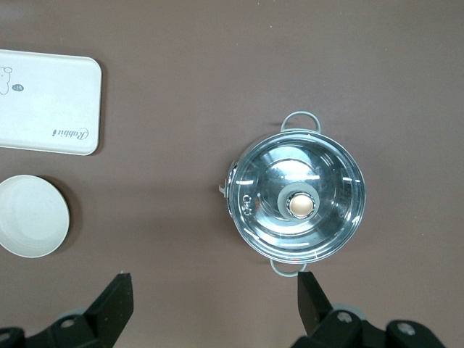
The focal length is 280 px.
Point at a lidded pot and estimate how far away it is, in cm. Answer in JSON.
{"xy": [299, 194], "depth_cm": 45.6}
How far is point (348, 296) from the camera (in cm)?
64.6
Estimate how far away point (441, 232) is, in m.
0.618
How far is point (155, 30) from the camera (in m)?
0.617
